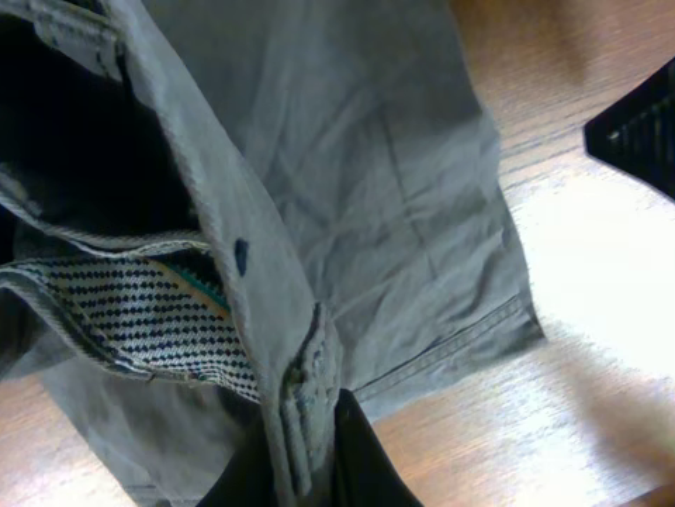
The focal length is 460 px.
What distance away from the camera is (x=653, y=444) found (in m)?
0.357

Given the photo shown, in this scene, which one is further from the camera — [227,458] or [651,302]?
[651,302]

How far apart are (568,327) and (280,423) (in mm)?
296

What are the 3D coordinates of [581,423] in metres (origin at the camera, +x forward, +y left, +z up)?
(0.340, -0.177, -0.124)

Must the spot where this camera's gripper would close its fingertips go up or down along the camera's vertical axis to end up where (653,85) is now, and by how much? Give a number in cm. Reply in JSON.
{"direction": "up", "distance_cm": 9.1}

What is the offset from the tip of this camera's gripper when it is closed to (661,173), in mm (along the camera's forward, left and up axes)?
(73, -122, 62)

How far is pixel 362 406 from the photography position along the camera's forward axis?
0.303m

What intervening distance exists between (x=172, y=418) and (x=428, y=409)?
0.550 ft

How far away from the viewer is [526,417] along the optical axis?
0.329 metres

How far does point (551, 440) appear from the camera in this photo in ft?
1.109

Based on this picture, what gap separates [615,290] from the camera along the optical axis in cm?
31.8

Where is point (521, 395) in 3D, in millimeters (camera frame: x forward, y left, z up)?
(324, -128, -99)

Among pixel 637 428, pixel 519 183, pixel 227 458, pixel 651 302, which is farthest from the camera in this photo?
pixel 637 428

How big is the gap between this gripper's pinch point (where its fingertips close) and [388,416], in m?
0.230

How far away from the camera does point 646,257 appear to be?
1.038 feet

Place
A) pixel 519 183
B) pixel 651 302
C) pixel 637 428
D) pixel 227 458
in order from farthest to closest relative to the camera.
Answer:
pixel 637 428, pixel 651 302, pixel 519 183, pixel 227 458

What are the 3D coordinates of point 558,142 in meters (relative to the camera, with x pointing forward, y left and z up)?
(0.286, -0.135, 0.068)

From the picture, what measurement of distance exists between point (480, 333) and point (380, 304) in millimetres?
73

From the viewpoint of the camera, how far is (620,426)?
0.347 m

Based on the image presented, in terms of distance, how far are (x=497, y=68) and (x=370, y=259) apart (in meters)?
0.133

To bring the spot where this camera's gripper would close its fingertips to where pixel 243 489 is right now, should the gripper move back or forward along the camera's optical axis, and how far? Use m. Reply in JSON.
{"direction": "back", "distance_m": 0.037}

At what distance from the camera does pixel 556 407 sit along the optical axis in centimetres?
33.2

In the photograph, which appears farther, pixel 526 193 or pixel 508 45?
pixel 526 193

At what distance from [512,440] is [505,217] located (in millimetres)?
163

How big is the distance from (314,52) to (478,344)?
0.684ft

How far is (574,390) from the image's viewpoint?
33.2cm

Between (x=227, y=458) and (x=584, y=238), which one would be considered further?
(x=584, y=238)
